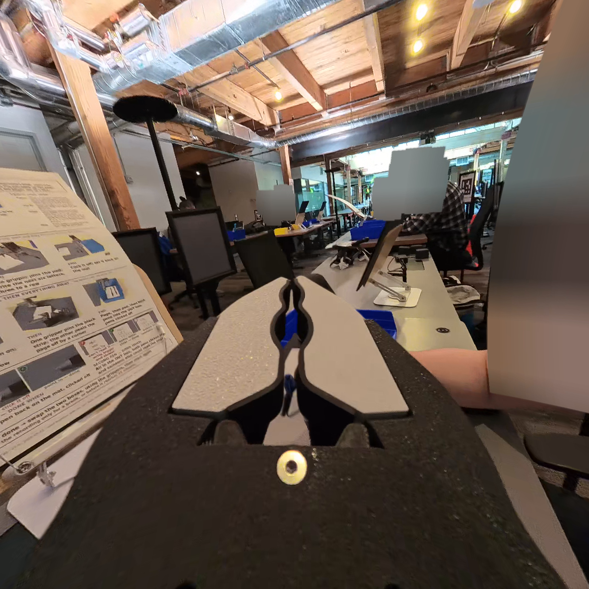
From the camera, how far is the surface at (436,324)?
Close to 76.2 centimetres.

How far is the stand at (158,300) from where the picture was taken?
Somewhere near 50.0 centimetres.

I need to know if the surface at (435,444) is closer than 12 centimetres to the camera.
yes

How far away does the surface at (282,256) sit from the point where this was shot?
Maybe 174.1 centimetres.

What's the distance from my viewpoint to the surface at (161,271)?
Around 115.7 centimetres.

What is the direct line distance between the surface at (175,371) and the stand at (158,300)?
I'd say 48.9 centimetres.

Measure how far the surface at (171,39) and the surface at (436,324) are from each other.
Looks like 316.0 centimetres.

